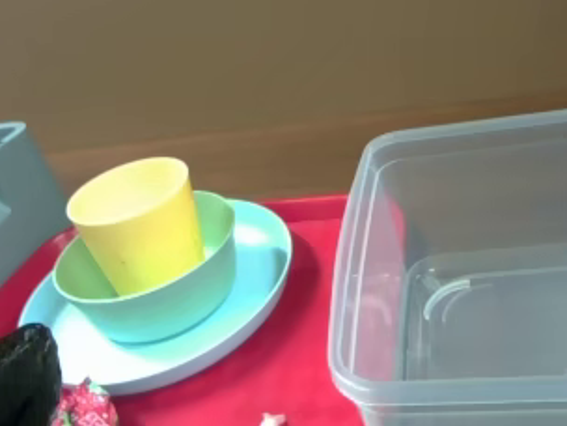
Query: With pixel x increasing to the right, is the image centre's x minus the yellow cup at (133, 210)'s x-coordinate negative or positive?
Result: positive
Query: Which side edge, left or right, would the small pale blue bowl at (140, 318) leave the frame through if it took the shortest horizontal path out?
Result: left
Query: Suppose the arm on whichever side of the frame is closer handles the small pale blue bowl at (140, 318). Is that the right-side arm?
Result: no
